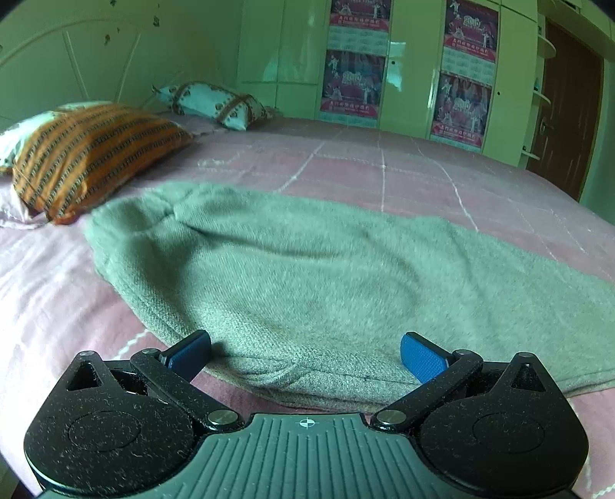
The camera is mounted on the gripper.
(1) Camera distance of pixel (230, 381)?
Solution: About 140 mm from the camera.
(2) Which object lies further away from the lens, pixel (254, 94) or pixel (423, 162)?
Solution: Pixel (254, 94).
(3) Which sits in front relative to the camera, pixel (116, 220) or pixel (455, 133)?
Solution: Pixel (116, 220), it seems.
(4) Say which is more distant from the camera: pixel (351, 41) or pixel (166, 388).
Solution: Pixel (351, 41) lies farther out.
(5) Between pixel (351, 41) and pixel (166, 388), how far is it?
Solution: I get 2027 mm.
(6) Not the pixel distance, the real one: how far is pixel (254, 94) from pixel (423, 162)?
Solution: It's about 1564 mm.
